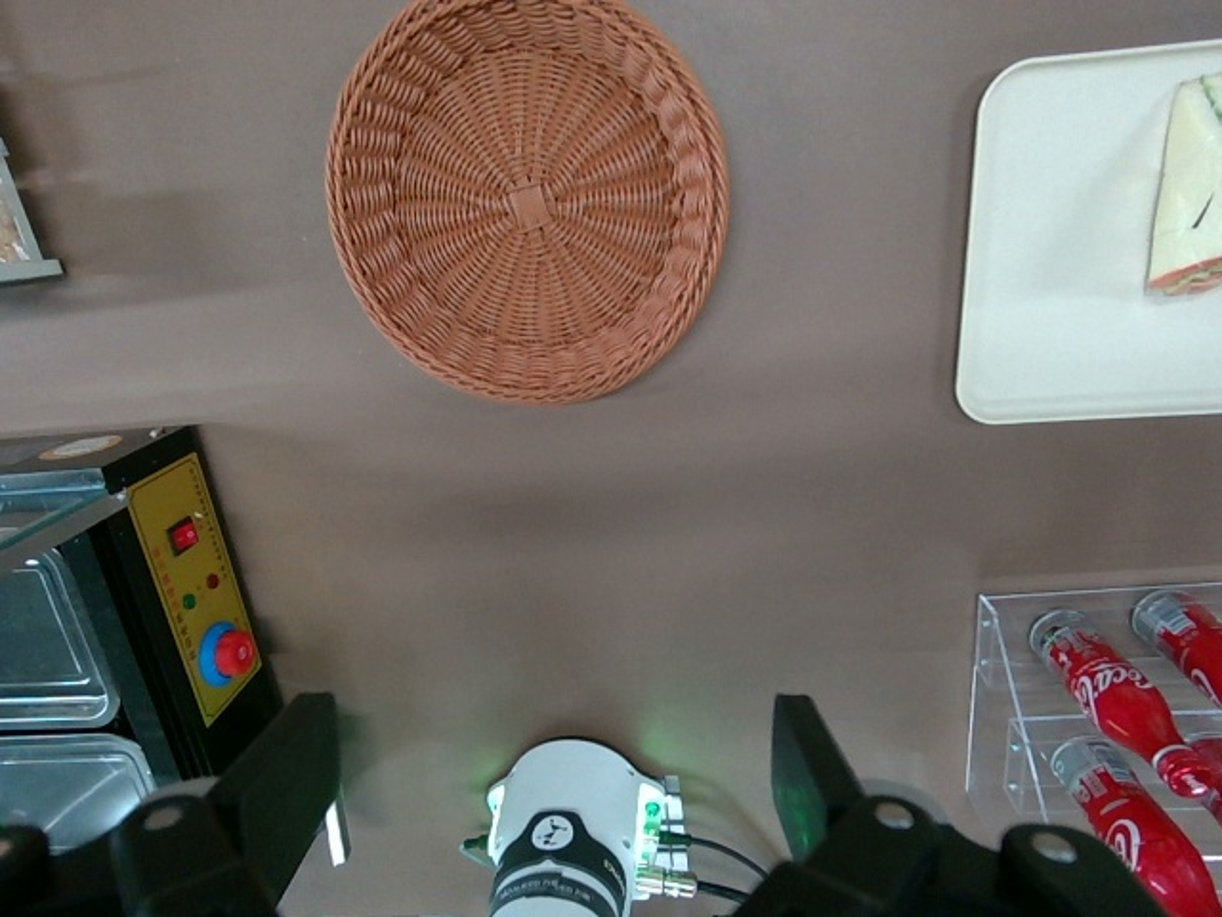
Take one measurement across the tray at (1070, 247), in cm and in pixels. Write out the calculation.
Actual size ~ 26.5 cm
Edge pixels: (1089, 54), (1089, 417)
Size in the image = 417 - 54 = 363 px
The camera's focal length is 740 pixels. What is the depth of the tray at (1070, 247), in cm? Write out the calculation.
Distance from the camera = focal length * actual size / size in the image = 740 * 26.5 / 363 = 54.0 cm
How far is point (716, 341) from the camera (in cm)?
60.3
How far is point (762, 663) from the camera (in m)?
0.702
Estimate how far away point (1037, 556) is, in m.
0.643
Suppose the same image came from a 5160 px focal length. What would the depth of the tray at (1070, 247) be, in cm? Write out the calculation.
Distance from the camera = focal length * actual size / size in the image = 5160 * 26.5 / 363 = 376.7 cm
